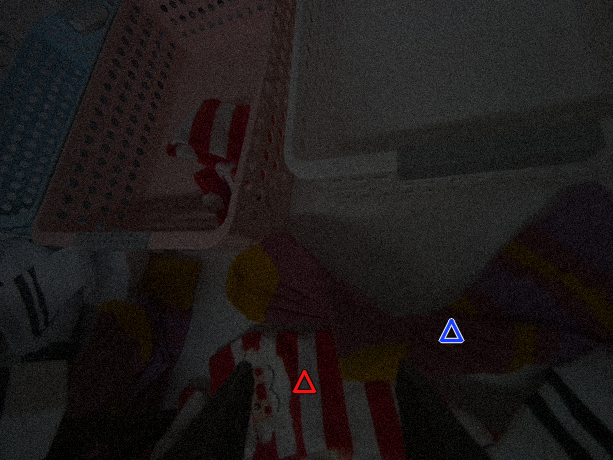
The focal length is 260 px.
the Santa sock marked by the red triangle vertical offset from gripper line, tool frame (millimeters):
down by 77
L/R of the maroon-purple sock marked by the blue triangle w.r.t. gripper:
right
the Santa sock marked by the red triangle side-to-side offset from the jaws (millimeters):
left by 13
